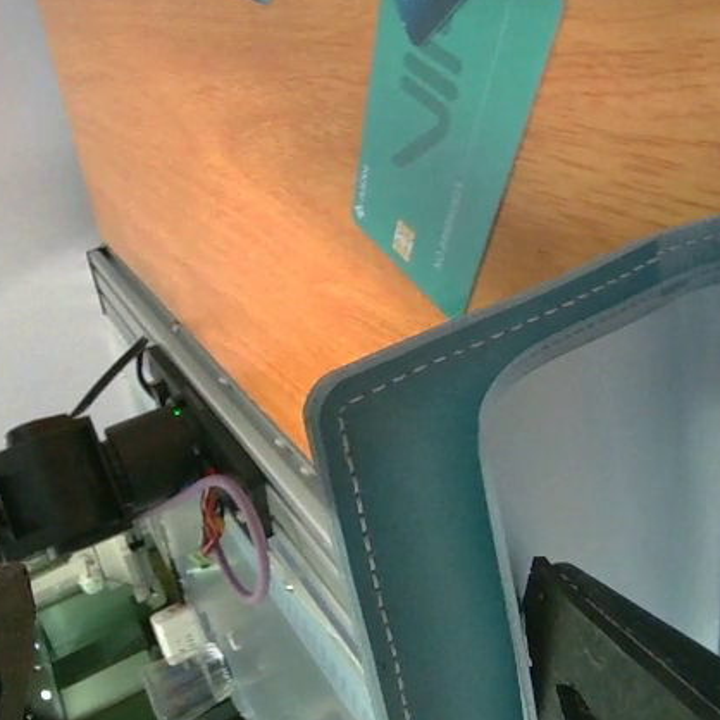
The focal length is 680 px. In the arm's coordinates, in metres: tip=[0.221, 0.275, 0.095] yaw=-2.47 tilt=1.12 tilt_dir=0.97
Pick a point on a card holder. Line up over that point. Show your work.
Card holder: at (567, 422)
Where the gripper would land: (695, 402)
Gap right in the image ≈ 0.005 m, ignoring height (the point only appears left of the landing spot because of the viewpoint)
Gap up in the image ≈ 0.021 m, ignoring height (the point only appears below the landing spot because of the viewpoint)
Image right, in the arm's axes = (cos(yaw), sin(yaw)) = (cos(-2.47), sin(-2.47)) = (-0.783, -0.622)
Image up, in the arm's axes = (-sin(yaw), cos(yaw)) = (0.622, -0.783)
Move = gap right × image right + gap up × image up = 0.005 × (-0.783, -0.622) + 0.021 × (0.622, -0.783) = (0.009, -0.020) m
New position = tip + move = (0.221, 0.275) + (0.009, -0.020) = (0.230, 0.255) m
Distance to move = √(0.009² + (-0.020)²) = 0.022 m
Already lined up (within 0.02 m)? 0.022 ≥ 0.02, so no
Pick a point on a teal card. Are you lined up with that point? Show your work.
Teal card: at (448, 100)
Where the gripper would land: (695, 402)
Gap right in the image ≈ -0.078 m
Gap up in the image ≈ 0.031 m
Image right, in the arm's axes = (cos(yaw), sin(yaw)) = (cos(-2.47), sin(-2.47)) = (-0.783, -0.622)
Image up, in the arm's axes = (-sin(yaw), cos(yaw)) = (0.622, -0.783)
Move = gap right × image right + gap up × image up = -0.078 × (-0.783, -0.622) + 0.031 × (0.622, -0.783) = (0.080, 0.024) m
New position = tip + move = (0.221, 0.275) + (0.080, 0.024) = (0.301, 0.299) m
Distance to move = √(0.080² + 0.024²) = 0.084 m
Lined up (within 0.02 m)? 0.084 ≥ 0.02, so no
